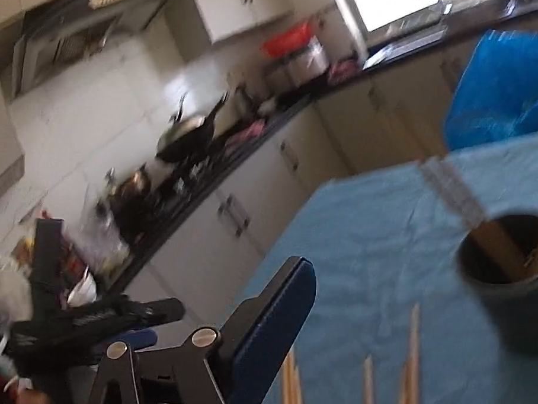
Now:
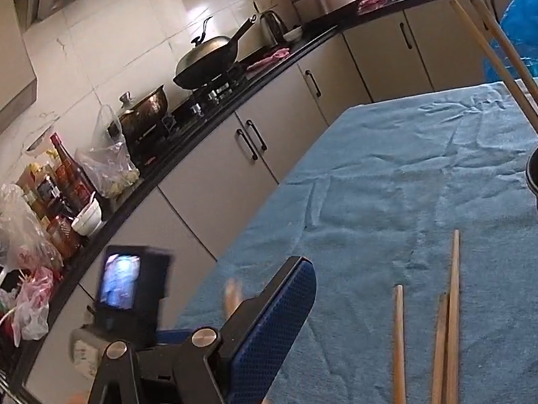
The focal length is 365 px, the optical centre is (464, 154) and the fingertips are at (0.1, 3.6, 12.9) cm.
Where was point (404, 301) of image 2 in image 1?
[372, 370]
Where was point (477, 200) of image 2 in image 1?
[434, 275]
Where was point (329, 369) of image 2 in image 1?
out of view
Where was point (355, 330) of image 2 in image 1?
[332, 396]
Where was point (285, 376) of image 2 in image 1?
out of view
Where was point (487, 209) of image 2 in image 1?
[443, 282]
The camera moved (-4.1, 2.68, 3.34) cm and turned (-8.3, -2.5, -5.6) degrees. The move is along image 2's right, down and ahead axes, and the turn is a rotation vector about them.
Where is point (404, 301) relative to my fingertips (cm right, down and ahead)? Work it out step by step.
Same point in image 1: (372, 370)
Lens distortion: too large to triangulate
Depth by eye ≈ 29.5 cm
Right of the camera ≈ -5.2 cm
Down from the camera ≈ 12.7 cm
From the fingertips = (right, down, depth) − fingertips = (-5.2, 12.7, 29.5) − (0.1, 3.6, 12.9) = (-5.3, 9.1, 16.6) cm
Between the fingers? no
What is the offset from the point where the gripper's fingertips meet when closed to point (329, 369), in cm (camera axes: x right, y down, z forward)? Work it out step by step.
Same point in image 1: out of view, so can't triangulate
Depth by eye ≈ 25.0 cm
Right of the camera ≈ -11.2 cm
Down from the camera ≈ 17.8 cm
From the fingertips = (right, down, depth) − fingertips = (-11.2, 17.8, 25.0) − (0.1, 3.6, 12.9) = (-11.3, 14.2, 12.1) cm
Between the fingers? no
